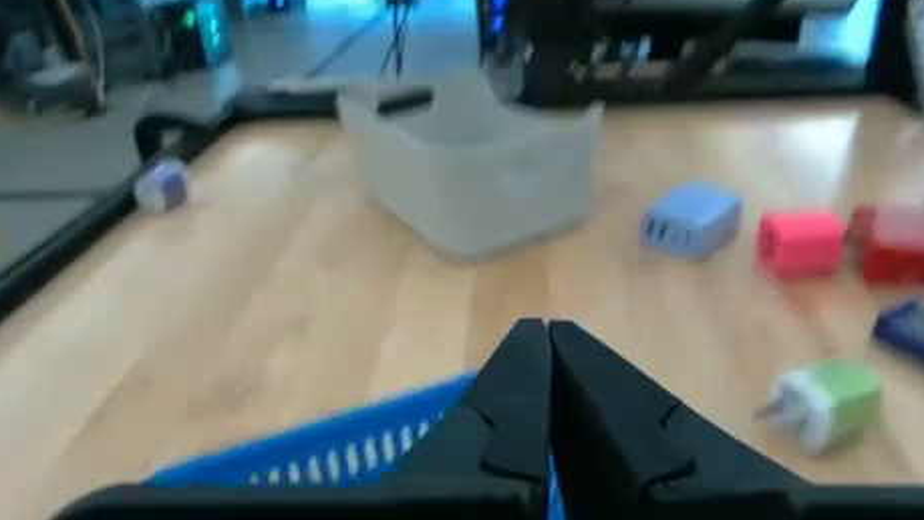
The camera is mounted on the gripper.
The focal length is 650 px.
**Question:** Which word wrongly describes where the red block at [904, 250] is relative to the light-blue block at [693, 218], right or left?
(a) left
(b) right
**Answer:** a

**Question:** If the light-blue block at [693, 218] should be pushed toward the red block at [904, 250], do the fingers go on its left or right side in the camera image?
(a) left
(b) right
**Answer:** a

